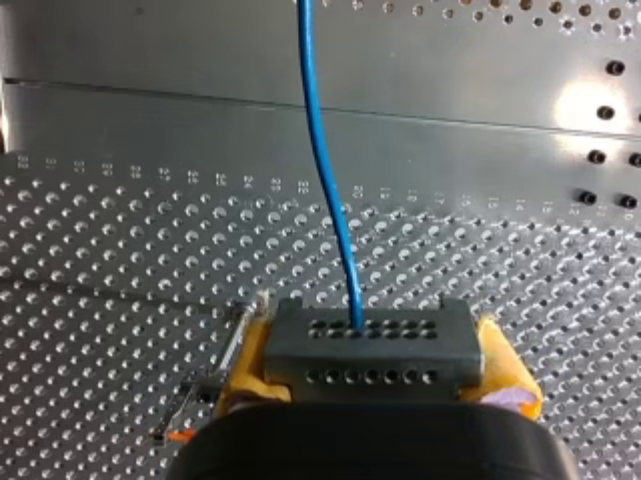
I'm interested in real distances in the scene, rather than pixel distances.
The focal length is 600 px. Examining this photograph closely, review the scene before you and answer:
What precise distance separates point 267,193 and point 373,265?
96 mm

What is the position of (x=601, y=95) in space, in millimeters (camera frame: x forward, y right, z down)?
(409, 195, -101)

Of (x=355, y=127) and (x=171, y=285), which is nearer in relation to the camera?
(x=355, y=127)

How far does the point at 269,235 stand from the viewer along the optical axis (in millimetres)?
453

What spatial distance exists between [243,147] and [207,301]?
4.89 inches

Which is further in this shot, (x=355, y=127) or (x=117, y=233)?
(x=117, y=233)

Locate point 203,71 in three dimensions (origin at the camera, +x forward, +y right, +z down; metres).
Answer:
(0.422, -0.079, -0.115)

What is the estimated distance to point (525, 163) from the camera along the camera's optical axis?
42.6cm

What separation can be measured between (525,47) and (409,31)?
79 millimetres

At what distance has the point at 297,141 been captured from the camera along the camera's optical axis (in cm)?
43.2

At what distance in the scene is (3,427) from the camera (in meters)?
0.514

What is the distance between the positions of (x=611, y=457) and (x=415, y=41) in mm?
375

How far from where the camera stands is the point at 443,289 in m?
0.457

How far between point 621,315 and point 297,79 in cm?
30.4

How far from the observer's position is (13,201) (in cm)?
45.7

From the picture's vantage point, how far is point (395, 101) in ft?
1.377

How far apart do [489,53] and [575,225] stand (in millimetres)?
141

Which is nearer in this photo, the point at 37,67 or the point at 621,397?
the point at 37,67

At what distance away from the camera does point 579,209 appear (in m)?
0.433

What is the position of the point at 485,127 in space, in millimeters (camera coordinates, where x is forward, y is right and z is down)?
(421, 116, -80)

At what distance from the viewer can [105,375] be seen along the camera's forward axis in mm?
494
